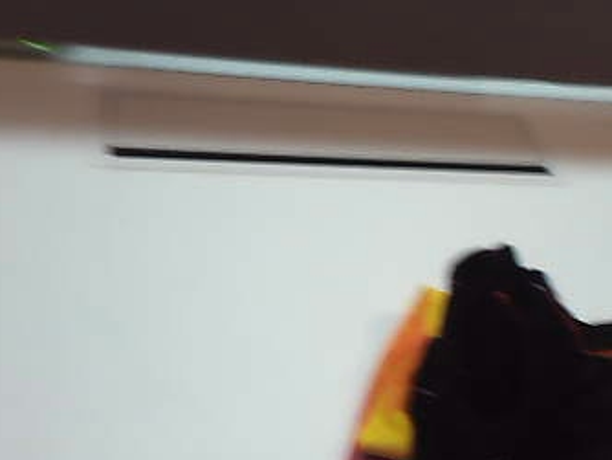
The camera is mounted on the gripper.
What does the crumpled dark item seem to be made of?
Fabric, by the look of it
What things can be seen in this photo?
A dark, crumpled item with an orange and yellow part, a pale surface, a thin black strip and a dark area along the top.
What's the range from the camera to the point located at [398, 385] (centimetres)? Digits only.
47.8
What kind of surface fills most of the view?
A plain, whitish surface
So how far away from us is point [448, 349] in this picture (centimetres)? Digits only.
45.6
